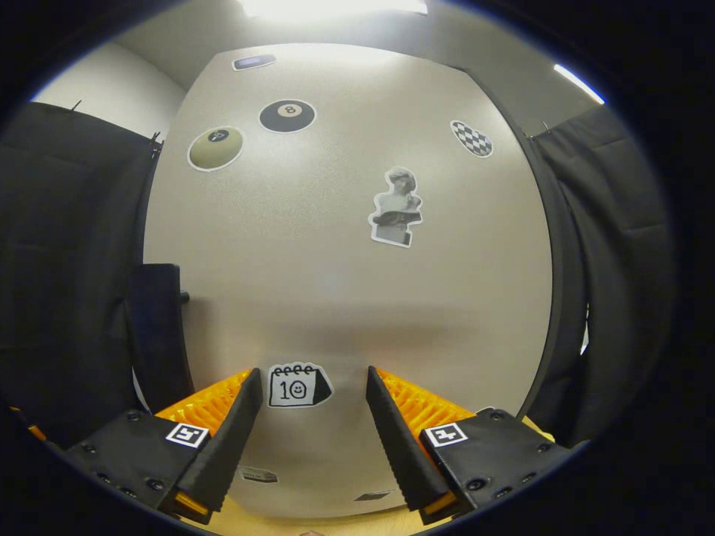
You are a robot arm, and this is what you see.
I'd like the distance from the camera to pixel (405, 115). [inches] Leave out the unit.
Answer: 6.3
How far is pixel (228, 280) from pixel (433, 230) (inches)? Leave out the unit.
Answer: 5.3
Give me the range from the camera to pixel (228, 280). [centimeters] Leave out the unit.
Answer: 12.3
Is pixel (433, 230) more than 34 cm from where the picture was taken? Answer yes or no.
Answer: no
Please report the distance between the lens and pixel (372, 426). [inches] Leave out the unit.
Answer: 5.4
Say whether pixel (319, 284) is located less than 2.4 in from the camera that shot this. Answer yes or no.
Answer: no
